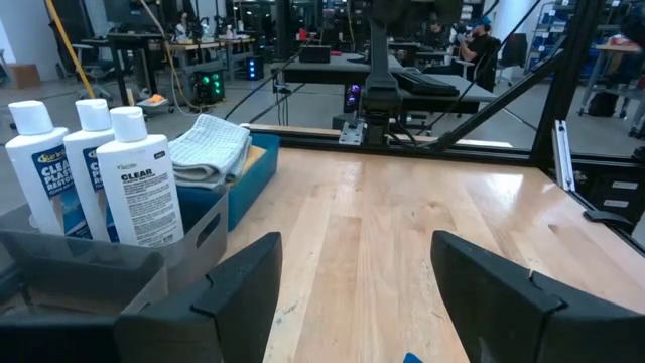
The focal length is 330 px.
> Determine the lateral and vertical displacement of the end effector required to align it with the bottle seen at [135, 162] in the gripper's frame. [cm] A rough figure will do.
19 cm left / 3 cm down
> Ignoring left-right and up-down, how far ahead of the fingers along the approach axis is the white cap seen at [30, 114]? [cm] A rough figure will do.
22 cm
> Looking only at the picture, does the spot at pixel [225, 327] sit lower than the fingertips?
yes
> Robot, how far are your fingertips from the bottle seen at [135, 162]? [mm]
281 mm
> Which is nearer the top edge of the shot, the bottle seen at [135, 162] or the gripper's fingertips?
the bottle seen at [135, 162]
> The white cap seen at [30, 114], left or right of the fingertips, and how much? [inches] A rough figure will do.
12 in left
